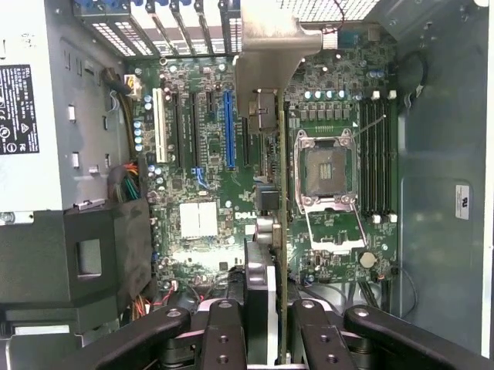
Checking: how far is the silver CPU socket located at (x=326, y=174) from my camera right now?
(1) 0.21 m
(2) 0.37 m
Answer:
(2) 0.37 m
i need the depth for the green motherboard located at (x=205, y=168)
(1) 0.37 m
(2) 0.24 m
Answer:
(1) 0.37 m
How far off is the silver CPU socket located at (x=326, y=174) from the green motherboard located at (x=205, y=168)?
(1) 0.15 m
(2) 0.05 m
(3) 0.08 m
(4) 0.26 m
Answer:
(1) 0.15 m
